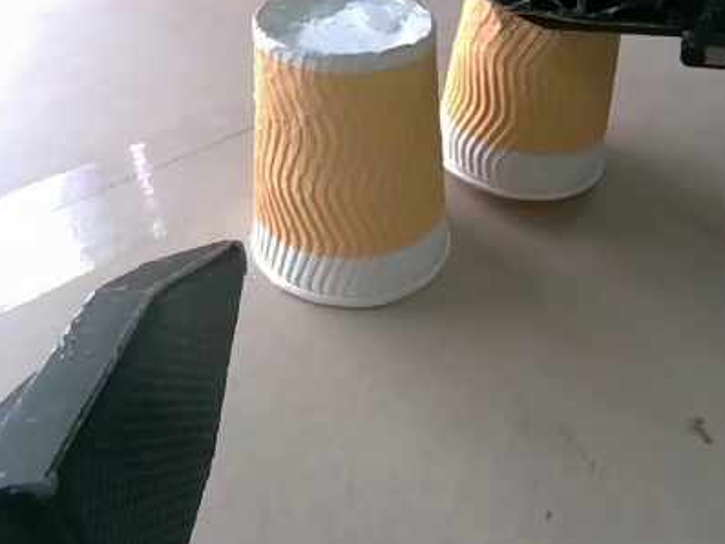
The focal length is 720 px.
Input: So how far away from us is the spot at pixel (521, 512) in this picture in centimetres? Answer in a sentence.
Output: By my estimate, the spot at pixel (521, 512) is 20.2 cm from the camera.
Input: Estimate the camera's range to the spot at pixel (17, 282). (in centimetres) Answer in a sentence.
Output: Seen from the camera, the spot at pixel (17, 282) lies at a depth of 27.3 cm.
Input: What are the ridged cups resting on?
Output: A smooth greyish-brown surface
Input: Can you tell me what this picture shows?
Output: Two orange and white ridged cups stand upside down on a smooth greyish-brown surface, with dark gripper fingers reaching in at the edges.
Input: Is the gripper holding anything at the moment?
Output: No, nothing appears to be held between the gripper's fingers.
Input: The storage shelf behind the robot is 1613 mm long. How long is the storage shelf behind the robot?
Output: 1613 mm
Input: What distance is the upturned cup seen at (349, 145) from the camera at in centimetres? Answer in a sentence.
Output: The range from the camera to the upturned cup seen at (349, 145) is 21.9 cm.
